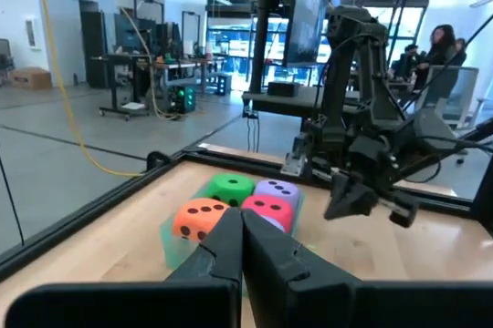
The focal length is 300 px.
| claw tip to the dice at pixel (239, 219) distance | 0.5 in |
